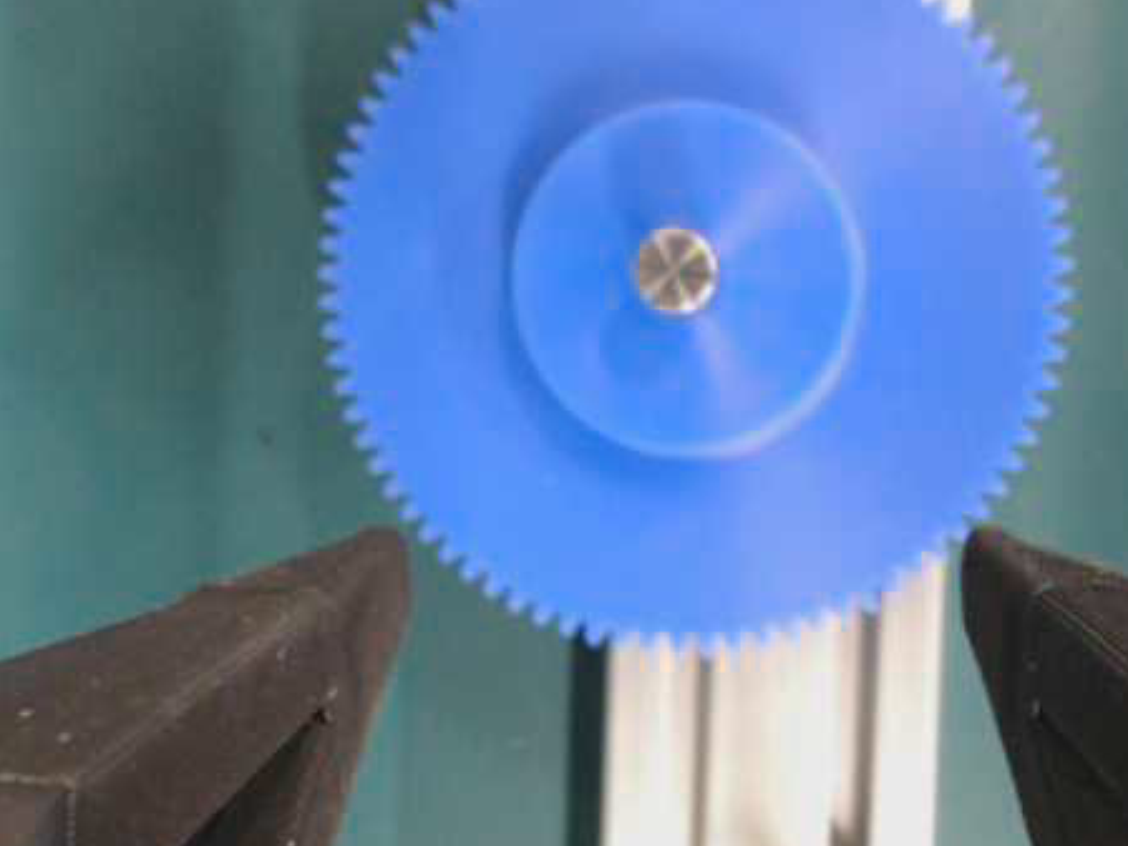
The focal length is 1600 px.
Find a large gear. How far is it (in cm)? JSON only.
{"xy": [696, 273], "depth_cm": 24.4}
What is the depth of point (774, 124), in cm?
26.1
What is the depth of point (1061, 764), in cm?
13.9
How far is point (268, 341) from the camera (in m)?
0.33
